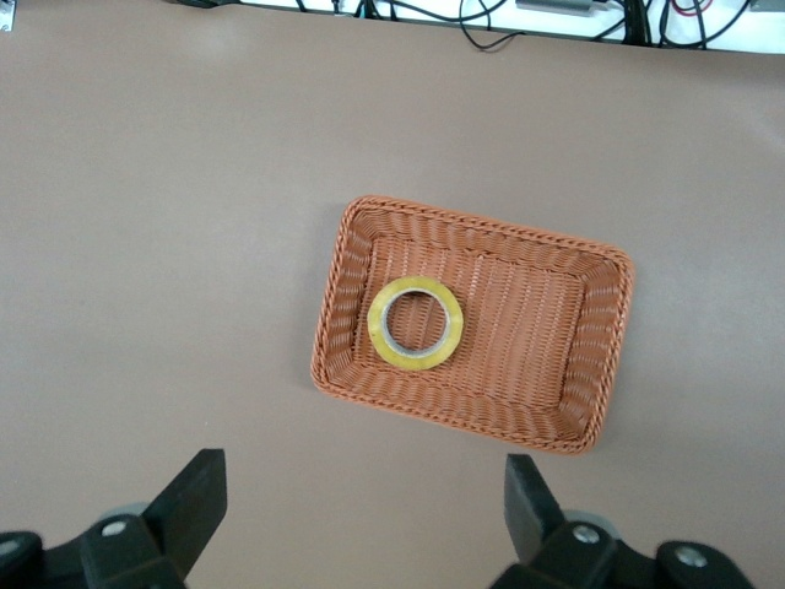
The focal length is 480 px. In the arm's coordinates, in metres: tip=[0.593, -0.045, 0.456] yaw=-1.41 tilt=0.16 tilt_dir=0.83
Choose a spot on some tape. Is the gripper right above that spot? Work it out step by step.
Tape: pixel (407, 358)
Going straight down, the gripper lands at: (424, 363)
Offset right in the picture ~ -0.020 m
Offset up in the picture ~ 0.005 m
Picture right, in the arm's axes = (cos(yaw), sin(yaw)) = (cos(-1.41), sin(-1.41)) = (0.160, -0.987)
Picture up, in the arm's axes = (-sin(yaw), cos(yaw)) = (0.987, 0.160)
Move = offset right * picture right + offset up * picture up = -0.020 * (0.160, -0.987) + 0.005 * (0.987, 0.160) = (0.002, 0.021) m
New position = tip + move = (0.593, -0.045) + (0.002, 0.021) = (0.595, -0.024) m
Distance to move = sqrt(0.002**2 + 0.021**2) = 0.021 m
Lined up (within 0.02 m)? 0.021 >= 0.02, so no
